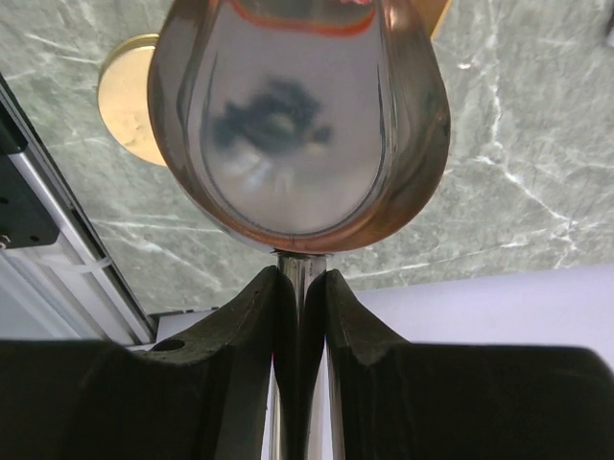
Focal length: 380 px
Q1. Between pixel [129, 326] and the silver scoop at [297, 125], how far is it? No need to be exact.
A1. About 375 millimetres

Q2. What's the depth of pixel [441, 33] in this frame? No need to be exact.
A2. About 228 millimetres

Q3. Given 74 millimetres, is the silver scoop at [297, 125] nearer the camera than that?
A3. No

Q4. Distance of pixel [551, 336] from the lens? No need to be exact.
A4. About 453 millimetres

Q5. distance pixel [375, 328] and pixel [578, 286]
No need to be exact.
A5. About 534 millimetres

